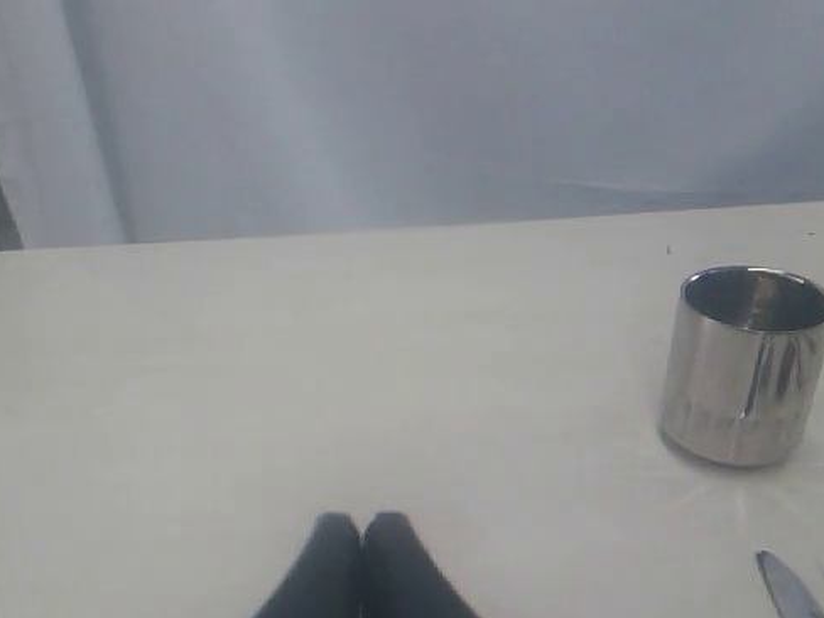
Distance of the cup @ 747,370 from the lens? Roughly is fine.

38 cm.

